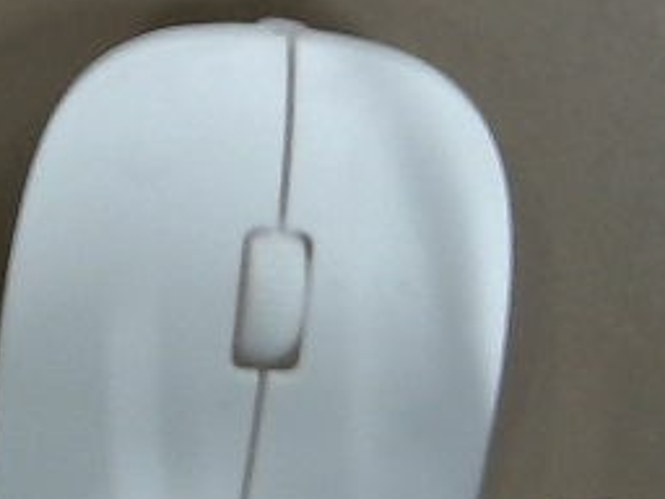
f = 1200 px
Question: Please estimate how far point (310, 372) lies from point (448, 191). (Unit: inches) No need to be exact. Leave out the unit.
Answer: 1

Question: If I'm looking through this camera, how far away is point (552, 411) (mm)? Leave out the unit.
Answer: 173

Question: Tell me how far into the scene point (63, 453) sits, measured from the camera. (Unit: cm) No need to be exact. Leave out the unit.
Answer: 14

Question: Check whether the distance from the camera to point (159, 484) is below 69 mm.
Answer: no

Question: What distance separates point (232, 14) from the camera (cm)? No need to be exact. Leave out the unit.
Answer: 14

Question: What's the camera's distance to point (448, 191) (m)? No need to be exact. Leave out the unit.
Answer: 0.14

